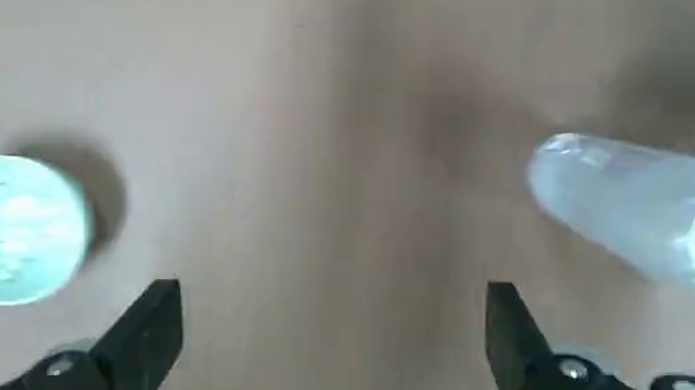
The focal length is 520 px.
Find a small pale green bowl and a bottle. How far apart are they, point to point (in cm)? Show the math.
Small pale green bowl: pixel (12, 219), depth ≈ 49.0 cm
Bottle: pixel (680, 217), depth ≈ 29.9 cm
Difference across the image ≈ 52.1 cm
Depth difference = 49.0 − 29.9 = 19.1 cm
Straight-line distance = √(difference across the image² + depth difference²) = √(52.1² + 19.1²) = 55.5 cm
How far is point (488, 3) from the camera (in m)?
0.521
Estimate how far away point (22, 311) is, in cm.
51.2
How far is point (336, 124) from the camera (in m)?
0.519
